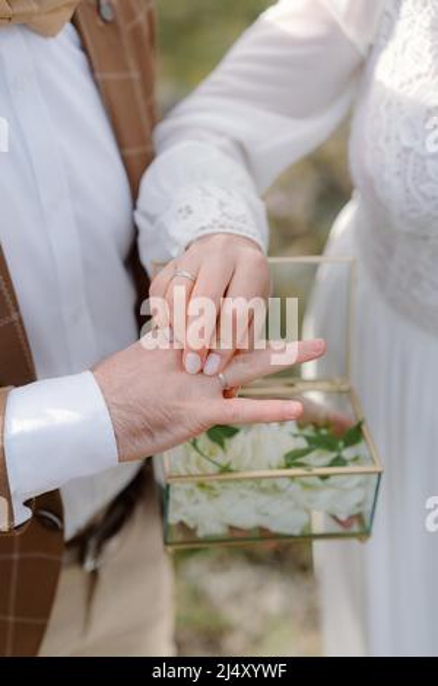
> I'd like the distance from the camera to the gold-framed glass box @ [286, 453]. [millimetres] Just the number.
1151
